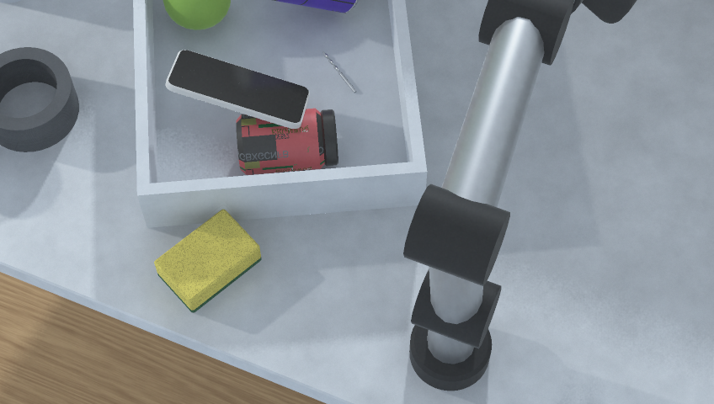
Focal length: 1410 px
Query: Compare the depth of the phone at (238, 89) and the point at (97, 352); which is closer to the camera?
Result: phone at (238, 89)
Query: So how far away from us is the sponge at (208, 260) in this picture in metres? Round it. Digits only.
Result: 1.5
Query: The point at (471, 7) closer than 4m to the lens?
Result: Yes.
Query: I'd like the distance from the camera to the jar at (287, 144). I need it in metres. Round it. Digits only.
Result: 1.5
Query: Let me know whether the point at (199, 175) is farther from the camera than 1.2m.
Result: Yes.
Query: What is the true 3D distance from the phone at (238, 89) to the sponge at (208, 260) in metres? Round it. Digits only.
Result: 0.2
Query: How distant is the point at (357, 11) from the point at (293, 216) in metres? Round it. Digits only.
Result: 0.3
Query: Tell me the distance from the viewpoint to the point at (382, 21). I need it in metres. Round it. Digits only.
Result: 1.6
